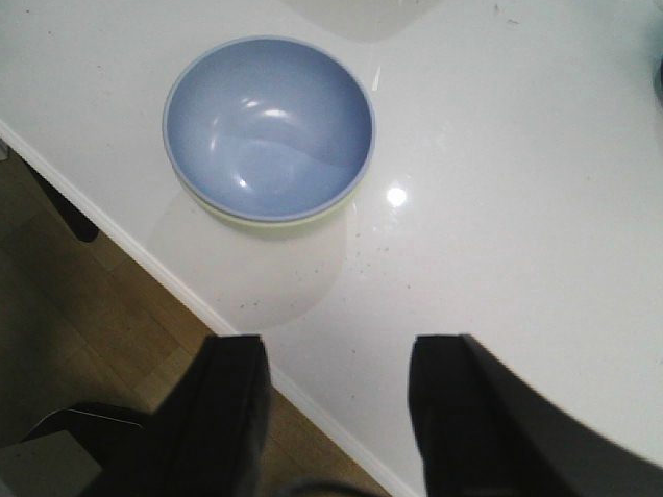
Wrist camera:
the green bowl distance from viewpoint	0.307 m
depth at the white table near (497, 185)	0.400 m
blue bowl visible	Y
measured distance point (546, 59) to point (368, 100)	0.224 m
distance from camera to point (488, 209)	0.390 m
